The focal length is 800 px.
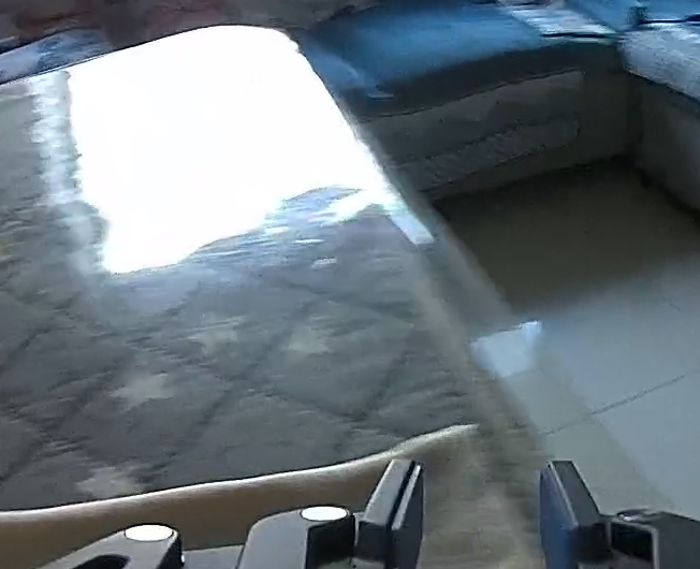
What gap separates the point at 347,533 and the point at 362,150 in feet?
1.168

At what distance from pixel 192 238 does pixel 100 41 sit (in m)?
1.589

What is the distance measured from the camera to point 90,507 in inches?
9.36

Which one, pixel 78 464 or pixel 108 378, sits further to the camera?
pixel 108 378

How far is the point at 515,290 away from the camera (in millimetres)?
1512

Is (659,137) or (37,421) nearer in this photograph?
(37,421)

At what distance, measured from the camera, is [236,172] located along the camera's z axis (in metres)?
0.436

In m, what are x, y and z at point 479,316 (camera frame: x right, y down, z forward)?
(0.049, 0.012, 0.303)

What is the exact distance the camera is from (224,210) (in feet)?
1.311

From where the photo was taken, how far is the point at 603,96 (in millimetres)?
1669

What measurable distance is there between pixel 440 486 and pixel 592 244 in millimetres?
1478

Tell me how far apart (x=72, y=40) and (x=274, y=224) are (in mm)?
1611

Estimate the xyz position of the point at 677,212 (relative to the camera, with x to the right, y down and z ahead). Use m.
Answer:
(0.720, -0.163, 1.652)

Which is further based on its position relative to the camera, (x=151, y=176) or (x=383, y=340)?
(x=151, y=176)

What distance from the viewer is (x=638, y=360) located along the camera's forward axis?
1.306 metres

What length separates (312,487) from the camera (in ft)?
0.720

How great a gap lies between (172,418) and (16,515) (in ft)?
0.227

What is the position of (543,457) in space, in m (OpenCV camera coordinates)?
(0.059, 0.054, 0.238)

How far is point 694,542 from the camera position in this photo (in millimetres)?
85

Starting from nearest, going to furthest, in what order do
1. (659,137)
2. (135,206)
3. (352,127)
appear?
(135,206), (352,127), (659,137)

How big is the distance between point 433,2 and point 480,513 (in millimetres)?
1941

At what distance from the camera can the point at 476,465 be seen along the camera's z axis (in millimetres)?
222

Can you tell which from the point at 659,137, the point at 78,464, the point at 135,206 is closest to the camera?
the point at 78,464
